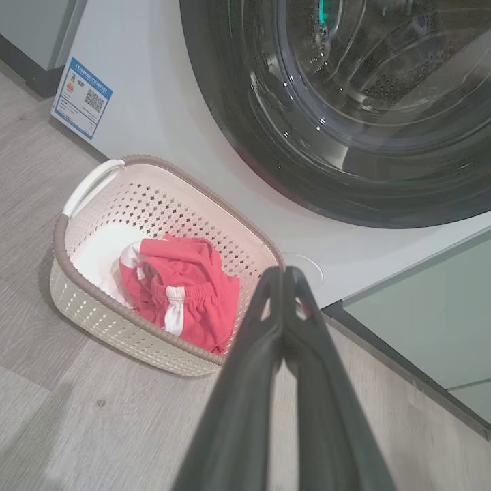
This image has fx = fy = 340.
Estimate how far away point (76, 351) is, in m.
0.432
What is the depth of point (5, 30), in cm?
46.4
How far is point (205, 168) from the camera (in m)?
0.537
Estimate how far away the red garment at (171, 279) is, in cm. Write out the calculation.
Physical span ≈ 17.5 cm
Edges: (121, 259), (237, 307)
Apparent span = √((237 - 121)² + (307 - 259)²) = 126 px
Distance from the camera = focal length · physical span / apparent span = 340 · 17.5 / 126 = 47.2 cm
